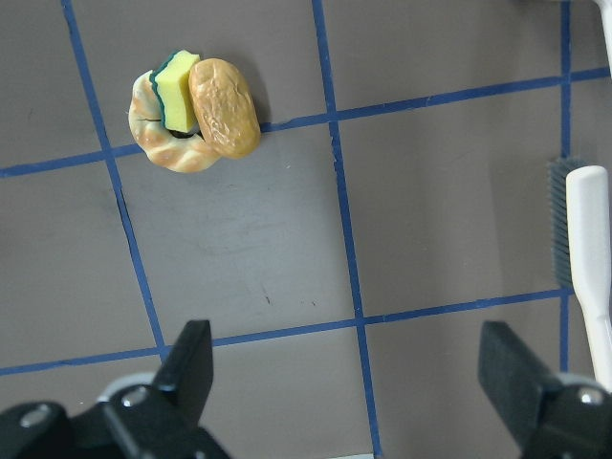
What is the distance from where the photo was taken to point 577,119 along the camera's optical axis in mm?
458

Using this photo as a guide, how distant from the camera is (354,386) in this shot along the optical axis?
519mm

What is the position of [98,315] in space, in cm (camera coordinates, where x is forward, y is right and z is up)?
(49.9, -23.8, -9.8)

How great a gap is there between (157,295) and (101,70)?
9.52 inches

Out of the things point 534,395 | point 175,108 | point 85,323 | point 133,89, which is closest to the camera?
point 534,395

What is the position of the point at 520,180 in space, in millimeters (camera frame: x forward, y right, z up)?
(470, 224, 51)

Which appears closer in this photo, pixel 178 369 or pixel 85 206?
pixel 178 369

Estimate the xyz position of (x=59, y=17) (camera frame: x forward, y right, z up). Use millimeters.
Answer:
(425, -242, 203)

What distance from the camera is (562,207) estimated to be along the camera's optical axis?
474mm

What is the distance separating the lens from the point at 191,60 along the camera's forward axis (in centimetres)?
41.5

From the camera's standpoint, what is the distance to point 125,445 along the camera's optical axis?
0.280 feet

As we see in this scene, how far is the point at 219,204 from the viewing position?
47.2 centimetres

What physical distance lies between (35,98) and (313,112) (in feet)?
0.916

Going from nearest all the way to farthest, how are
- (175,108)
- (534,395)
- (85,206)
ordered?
(534,395) < (175,108) < (85,206)

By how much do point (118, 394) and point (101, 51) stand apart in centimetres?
42.5

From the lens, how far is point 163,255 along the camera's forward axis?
484mm

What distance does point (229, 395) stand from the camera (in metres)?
0.520

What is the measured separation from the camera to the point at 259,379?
1.695 feet

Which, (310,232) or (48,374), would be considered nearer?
(310,232)

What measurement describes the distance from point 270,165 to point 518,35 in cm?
28.1

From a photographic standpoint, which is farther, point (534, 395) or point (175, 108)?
point (175, 108)

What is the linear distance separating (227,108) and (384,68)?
163mm

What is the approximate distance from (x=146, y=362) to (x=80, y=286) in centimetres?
11.5
